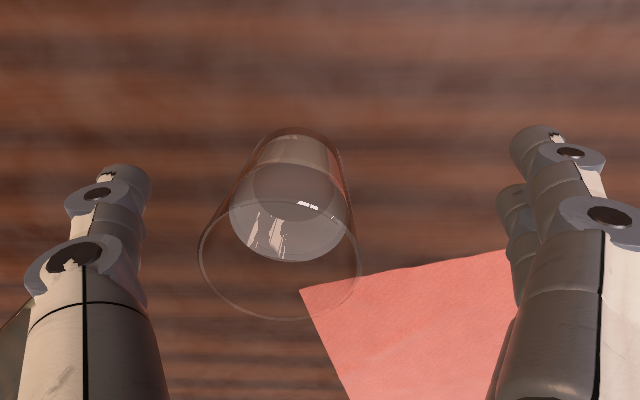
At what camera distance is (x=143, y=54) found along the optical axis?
7.66 inches

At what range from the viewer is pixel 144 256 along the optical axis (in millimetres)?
278

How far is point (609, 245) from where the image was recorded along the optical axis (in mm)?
61

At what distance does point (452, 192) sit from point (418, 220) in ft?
0.10

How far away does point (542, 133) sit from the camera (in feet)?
0.36

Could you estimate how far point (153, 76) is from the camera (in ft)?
0.66

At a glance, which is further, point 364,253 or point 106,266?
point 364,253

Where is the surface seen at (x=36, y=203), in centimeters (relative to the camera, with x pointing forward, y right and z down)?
(25.2, -21.2, 0.3)

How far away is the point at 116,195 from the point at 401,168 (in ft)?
0.57

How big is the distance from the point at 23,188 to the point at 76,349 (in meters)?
0.26

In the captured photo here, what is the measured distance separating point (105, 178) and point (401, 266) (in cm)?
22.2

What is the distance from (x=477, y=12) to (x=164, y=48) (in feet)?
0.57

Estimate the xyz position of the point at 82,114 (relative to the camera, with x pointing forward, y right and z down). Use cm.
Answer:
(21.5, -15.1, -5.4)

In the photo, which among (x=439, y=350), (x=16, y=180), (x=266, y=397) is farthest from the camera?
(x=266, y=397)

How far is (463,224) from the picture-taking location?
9.97 inches

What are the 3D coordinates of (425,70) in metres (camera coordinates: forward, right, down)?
(0.196, 0.061, -0.075)

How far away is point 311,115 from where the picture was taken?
211 mm

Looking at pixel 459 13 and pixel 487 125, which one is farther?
pixel 487 125

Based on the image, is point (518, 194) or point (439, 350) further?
point (439, 350)

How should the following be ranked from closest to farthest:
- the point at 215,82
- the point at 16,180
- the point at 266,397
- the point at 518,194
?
the point at 518,194, the point at 215,82, the point at 16,180, the point at 266,397

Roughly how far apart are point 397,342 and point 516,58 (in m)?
0.26

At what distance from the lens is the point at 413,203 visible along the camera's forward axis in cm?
24.4

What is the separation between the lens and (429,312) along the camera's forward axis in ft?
1.00
